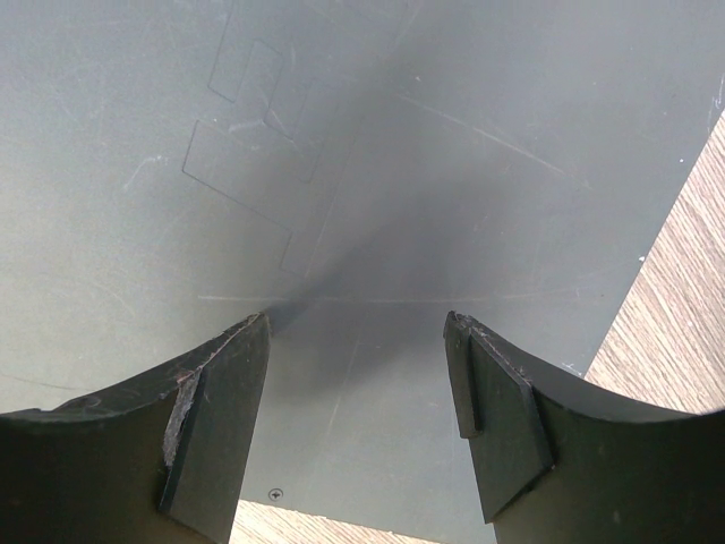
- Estimate depth: the surface at (409, 93).
- 14.0 centimetres
- the depth at the surface at (178, 197)?
- 13.9 centimetres
- What distance separates the surface at (280, 265) from the camera?
- 14.9 centimetres
- Are the camera and the surface at (664, 479) less than 3.6 centimetres apart? (Y/N)
- N
- Which is the closer of the two, the surface at (585, 23) or the surface at (252, 515)?
- the surface at (585, 23)
- Tell me the distance from the camera to the surface at (534, 184).
- 15.4 centimetres
- Measure the straight-line distance from the surface at (534, 184) to the surface at (585, 23).
- 5.3 centimetres
